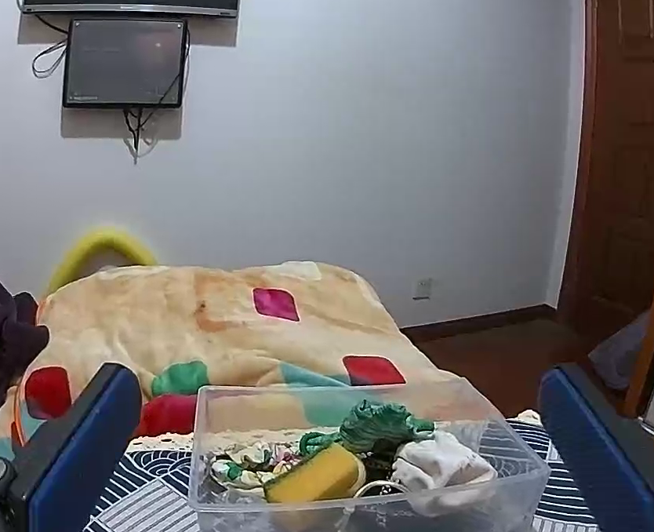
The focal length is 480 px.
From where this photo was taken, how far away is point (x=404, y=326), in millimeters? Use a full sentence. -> In this image, the depth of point (x=404, y=326) is roughly 2131 millimeters.
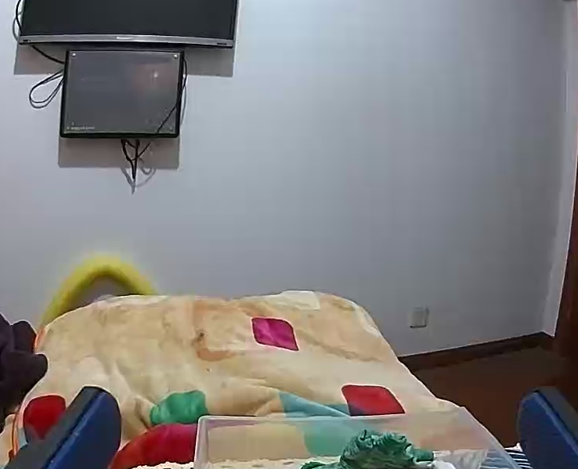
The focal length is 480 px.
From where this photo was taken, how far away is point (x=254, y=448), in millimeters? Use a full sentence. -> In this image, the depth of point (x=254, y=448) is roughly 435 millimeters.
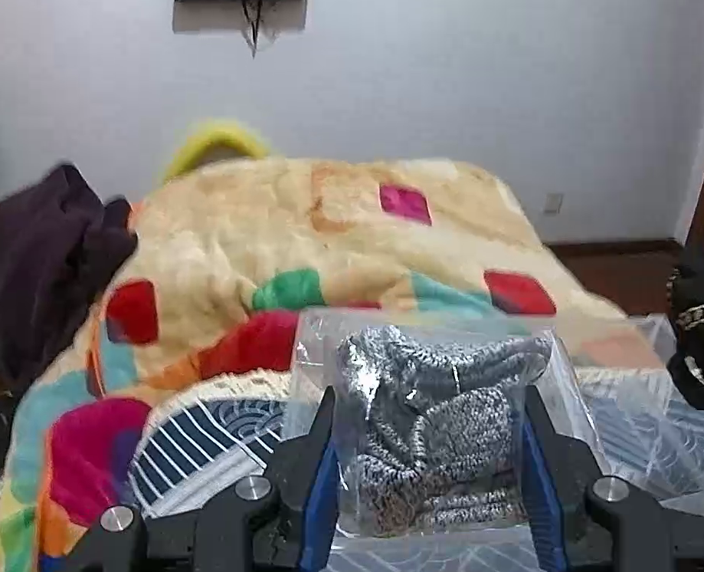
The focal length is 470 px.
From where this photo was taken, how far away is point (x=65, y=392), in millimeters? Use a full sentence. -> In this image, the depth of point (x=65, y=392) is roughly 490 millimeters.
